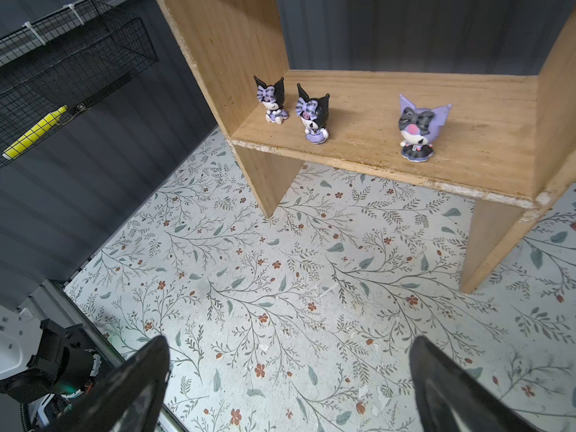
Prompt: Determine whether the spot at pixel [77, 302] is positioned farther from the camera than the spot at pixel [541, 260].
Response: Yes

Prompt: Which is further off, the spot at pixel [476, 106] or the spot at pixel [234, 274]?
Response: The spot at pixel [234, 274]

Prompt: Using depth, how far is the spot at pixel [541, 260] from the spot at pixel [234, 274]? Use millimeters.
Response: 519 millimeters

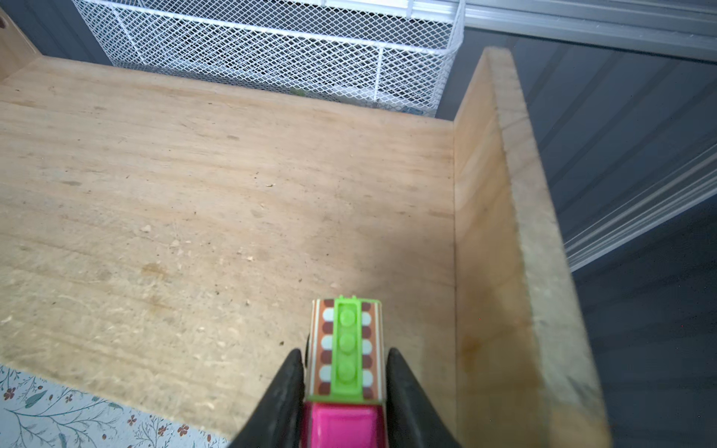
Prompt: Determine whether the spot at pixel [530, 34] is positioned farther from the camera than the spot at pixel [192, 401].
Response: Yes

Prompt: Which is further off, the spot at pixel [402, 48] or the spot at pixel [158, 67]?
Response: The spot at pixel [158, 67]

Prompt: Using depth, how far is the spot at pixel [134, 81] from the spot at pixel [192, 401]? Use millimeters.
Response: 240 millimeters

